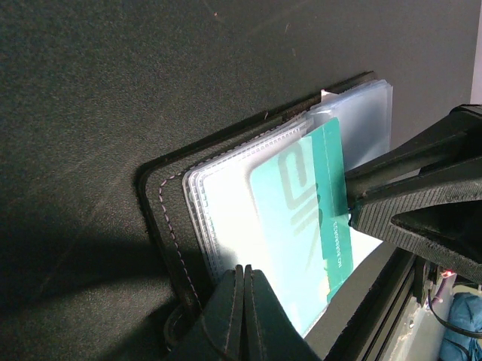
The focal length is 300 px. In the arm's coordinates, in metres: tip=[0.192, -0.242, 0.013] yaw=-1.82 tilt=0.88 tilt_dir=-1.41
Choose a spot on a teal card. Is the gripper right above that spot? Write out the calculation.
Teal card: at (298, 189)
Going straight down, the gripper lands at: (225, 276)
Error right in the image: about 0.027 m
Error up in the image: about 0.028 m
Image right, in the arm's axes = (cos(yaw), sin(yaw)) = (cos(-1.82), sin(-1.82)) = (-0.247, -0.969)
Image up, in the arm's axes = (-sin(yaw), cos(yaw)) = (0.969, -0.247)
Move = error right * image right + error up * image up = 0.027 * (-0.247, -0.969) + 0.028 * (0.969, -0.247) = (0.020, -0.033) m
Target = tip + move = (0.192, -0.242) + (0.020, -0.033) = (0.212, -0.275) m
Distance to move = sqrt(0.020^2 + (-0.033)^2) = 0.039 m
Lined up (within 0.02 m)? 0.039 >= 0.02, so no
